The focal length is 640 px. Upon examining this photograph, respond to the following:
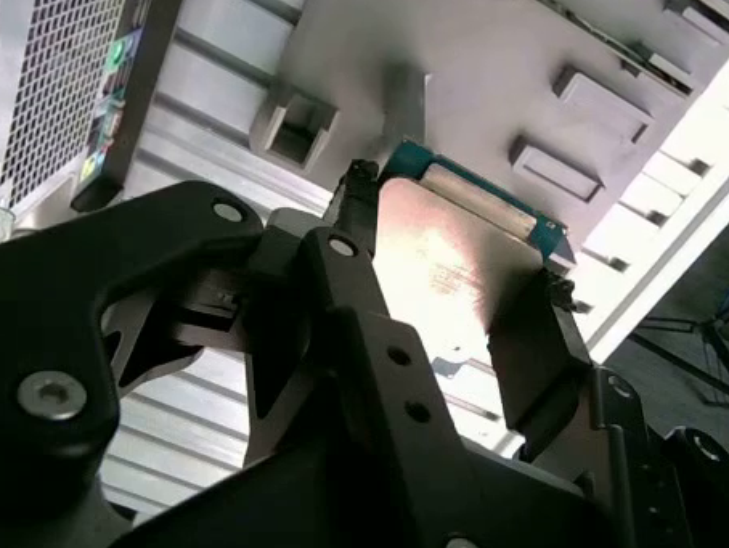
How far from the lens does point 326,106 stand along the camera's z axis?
37.3cm

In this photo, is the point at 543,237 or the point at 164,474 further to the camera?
the point at 164,474

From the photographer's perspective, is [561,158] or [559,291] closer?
[559,291]

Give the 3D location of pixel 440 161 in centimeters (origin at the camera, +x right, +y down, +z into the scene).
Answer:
(1.7, -2.4, 13.9)

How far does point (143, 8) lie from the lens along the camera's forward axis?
0.339 metres

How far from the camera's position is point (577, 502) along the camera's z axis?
0.282ft

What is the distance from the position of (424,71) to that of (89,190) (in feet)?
0.672

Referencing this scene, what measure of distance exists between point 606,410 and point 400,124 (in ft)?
0.680

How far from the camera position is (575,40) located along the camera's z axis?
346 mm

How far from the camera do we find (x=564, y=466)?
0.103 meters

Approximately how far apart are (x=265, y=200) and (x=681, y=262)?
28.0 cm

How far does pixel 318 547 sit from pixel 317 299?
0.041 m

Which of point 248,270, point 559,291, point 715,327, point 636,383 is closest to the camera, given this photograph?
point 248,270

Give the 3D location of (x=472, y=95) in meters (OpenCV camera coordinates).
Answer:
(0.062, -0.102, 0.366)

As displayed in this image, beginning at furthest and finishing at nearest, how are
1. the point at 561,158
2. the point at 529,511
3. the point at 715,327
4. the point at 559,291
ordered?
the point at 715,327, the point at 561,158, the point at 559,291, the point at 529,511

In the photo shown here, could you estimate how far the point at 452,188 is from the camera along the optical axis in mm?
140

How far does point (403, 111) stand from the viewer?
30.6 cm

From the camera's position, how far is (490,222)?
14.3cm

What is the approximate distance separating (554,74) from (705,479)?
0.981ft

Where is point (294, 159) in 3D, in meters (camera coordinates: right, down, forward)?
(-0.038, -0.062, 0.355)

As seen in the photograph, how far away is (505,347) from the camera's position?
149 millimetres

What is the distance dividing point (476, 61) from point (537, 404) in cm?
27.1

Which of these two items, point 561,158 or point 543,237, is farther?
point 561,158
